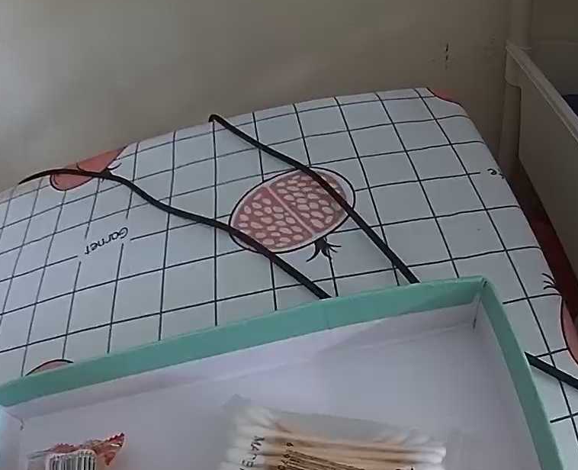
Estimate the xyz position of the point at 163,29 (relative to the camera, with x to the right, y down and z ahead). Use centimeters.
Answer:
(-10.0, -17.6, 35.6)

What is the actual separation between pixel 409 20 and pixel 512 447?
334mm

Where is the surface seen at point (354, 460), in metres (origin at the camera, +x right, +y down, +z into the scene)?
(0.021, 0.069, 0.132)

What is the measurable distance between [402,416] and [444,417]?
17mm

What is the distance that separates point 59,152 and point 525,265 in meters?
0.412

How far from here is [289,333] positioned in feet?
0.600

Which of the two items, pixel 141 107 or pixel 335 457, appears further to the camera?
pixel 141 107

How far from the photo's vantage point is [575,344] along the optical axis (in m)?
0.178

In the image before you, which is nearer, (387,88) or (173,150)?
(173,150)

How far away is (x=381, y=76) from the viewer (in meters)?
0.397

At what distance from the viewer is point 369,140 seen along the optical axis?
294 millimetres

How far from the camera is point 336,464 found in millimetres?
130

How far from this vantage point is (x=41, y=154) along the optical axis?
421 millimetres

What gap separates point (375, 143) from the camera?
0.291m

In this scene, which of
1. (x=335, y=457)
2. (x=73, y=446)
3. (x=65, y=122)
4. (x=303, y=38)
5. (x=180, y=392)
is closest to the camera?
(x=335, y=457)

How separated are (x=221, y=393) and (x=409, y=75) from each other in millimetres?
326

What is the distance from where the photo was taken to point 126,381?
189 mm

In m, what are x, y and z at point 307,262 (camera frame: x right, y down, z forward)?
(0.009, 0.014, 0.235)

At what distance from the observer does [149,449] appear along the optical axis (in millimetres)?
176

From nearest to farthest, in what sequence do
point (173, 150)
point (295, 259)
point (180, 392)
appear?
point (180, 392)
point (295, 259)
point (173, 150)

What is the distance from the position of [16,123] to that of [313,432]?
0.410 meters

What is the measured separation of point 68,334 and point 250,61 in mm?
267

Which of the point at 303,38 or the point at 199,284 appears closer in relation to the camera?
the point at 199,284
